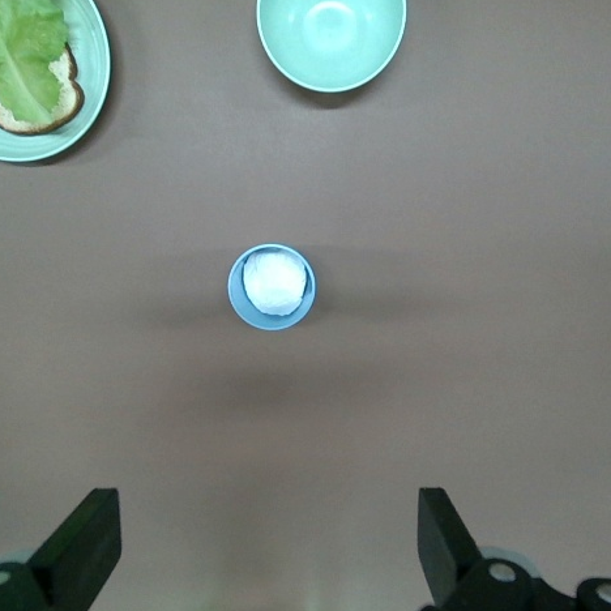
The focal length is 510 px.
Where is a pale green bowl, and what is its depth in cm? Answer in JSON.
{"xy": [329, 37], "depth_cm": 49.4}
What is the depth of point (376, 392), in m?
0.59
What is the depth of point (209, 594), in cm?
64.6
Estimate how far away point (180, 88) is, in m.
0.51
